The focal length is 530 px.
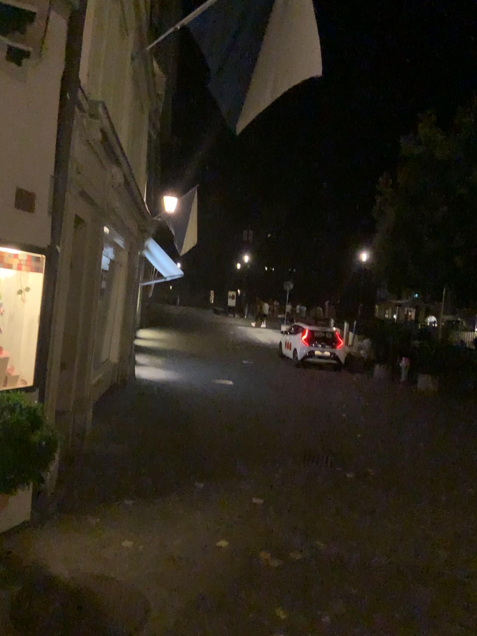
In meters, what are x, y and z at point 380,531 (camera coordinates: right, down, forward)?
(1.14, 1.76, 4.22)

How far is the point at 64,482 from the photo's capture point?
4.62 m

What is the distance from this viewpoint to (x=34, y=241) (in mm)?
3598

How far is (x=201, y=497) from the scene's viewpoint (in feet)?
15.2

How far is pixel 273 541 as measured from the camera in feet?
12.6

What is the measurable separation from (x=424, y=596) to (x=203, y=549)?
4.72ft

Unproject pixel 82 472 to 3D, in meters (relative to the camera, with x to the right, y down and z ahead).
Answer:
(-1.45, 1.50, 4.93)

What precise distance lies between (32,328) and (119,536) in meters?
1.57

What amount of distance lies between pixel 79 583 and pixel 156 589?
43cm

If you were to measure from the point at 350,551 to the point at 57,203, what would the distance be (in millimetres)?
3265

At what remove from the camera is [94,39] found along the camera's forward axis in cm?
457

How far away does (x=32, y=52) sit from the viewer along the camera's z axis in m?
3.28

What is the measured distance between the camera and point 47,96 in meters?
3.57

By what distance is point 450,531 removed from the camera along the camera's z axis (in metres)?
4.37

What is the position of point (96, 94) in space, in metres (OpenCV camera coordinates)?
(-1.24, -1.91, 4.65)

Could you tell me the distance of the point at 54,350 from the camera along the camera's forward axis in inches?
169
